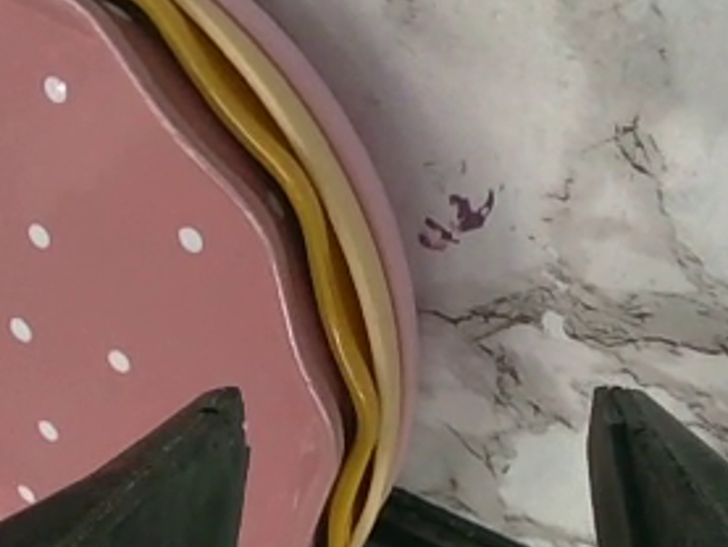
Operator: I need to know: is the spot at pixel (22, 216) over 0.1 m from the camera? Return a boolean.
Robot: true
Operator: Give the depth of the spot at pixel (495, 17) relative to the camera.
Robot: Somewhere near 0.220 m.
Operator: Determine whether the spot at pixel (1, 145) or the spot at pixel (245, 106) is closer to the camera.
Robot: The spot at pixel (245, 106), it seems.
Operator: Distance of the spot at pixel (43, 227) from the lens?
Robot: Estimated at 0.248 m.
Operator: How far off is the spot at pixel (161, 461) from whoever took this picture?
Robot: Close to 0.116 m.
Operator: What's the camera's distance to the spot at pixel (495, 535)?
Robot: Around 0.288 m.
Operator: Based on this photo, what's the distance between the spot at pixel (245, 106) and the spot at pixel (1, 145)?
Robot: About 0.068 m apart.
